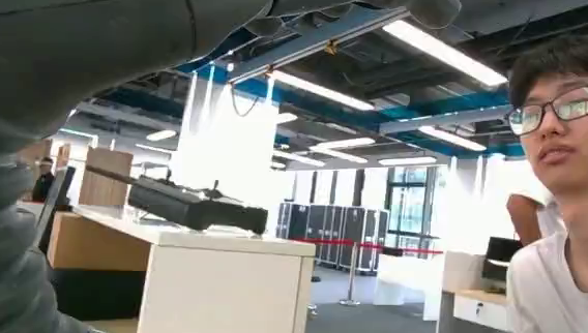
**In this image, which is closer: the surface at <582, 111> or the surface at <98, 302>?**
The surface at <582, 111> is the nearer one.

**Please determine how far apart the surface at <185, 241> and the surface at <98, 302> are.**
My estimate is 27.2 inches.

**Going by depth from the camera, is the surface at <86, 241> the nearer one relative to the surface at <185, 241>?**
no

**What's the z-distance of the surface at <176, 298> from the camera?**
19.2 inches.

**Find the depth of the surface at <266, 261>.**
The surface at <266, 261> sits about 21.1 inches away.

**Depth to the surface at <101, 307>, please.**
About 41.8 inches from the camera.

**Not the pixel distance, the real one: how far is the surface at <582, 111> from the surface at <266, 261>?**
That's roughly 15.5 inches.

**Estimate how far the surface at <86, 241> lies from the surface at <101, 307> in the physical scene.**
I get 6.2 inches.

